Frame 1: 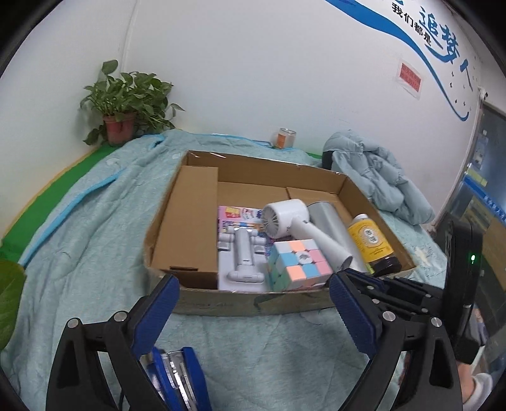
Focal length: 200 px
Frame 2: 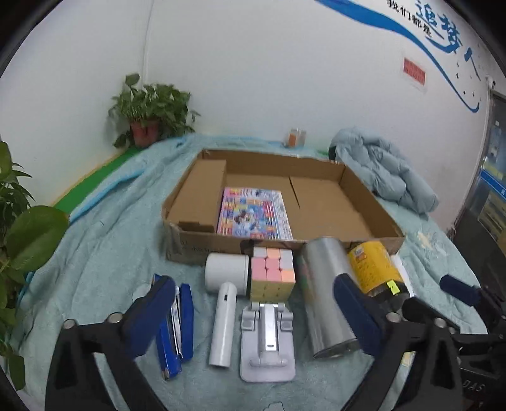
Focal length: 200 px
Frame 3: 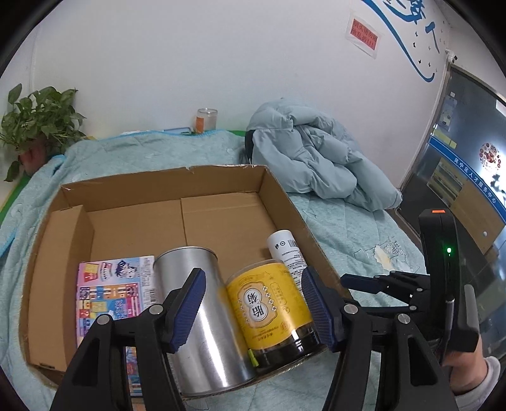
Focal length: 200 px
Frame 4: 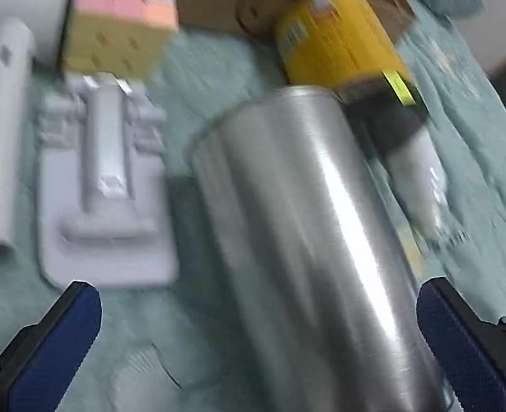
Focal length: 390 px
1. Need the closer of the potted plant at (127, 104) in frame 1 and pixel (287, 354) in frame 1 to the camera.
Pixel (287, 354) in frame 1.
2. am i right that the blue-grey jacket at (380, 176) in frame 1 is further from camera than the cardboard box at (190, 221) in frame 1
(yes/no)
Yes.
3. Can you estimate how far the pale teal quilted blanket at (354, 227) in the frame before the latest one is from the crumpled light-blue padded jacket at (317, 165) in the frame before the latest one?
8.1in.
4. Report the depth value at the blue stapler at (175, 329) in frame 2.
8.6in.
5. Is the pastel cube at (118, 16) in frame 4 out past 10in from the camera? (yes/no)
No.
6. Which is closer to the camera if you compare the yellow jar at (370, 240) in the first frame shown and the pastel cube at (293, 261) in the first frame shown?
The pastel cube.
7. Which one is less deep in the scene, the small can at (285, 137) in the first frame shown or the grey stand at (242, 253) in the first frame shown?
The grey stand.
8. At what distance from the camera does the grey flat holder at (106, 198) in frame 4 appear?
7.3in.
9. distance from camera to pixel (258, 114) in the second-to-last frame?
23.1in.
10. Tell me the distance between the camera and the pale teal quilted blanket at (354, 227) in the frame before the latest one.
19.5in.
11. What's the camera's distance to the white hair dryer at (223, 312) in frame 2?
9.5in.
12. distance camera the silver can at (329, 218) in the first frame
13.4in.
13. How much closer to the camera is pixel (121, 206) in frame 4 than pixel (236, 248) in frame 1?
3.9in.
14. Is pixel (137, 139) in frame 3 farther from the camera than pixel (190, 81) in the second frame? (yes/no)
No.
